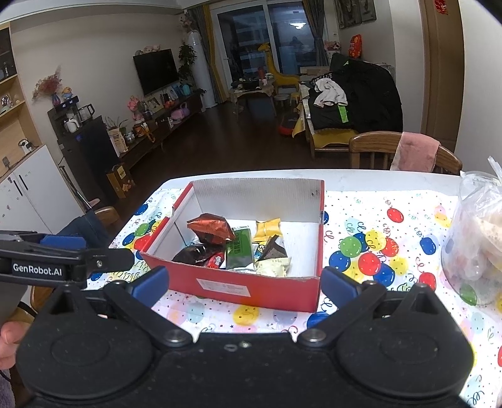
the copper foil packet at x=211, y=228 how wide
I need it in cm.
Best guess: 5.9 cm.
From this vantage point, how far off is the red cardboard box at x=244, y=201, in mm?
Roughly 500 mm.
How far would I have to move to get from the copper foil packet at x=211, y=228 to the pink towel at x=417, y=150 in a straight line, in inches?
I get 29.6 in.
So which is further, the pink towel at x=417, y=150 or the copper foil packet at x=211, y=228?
I think the pink towel.
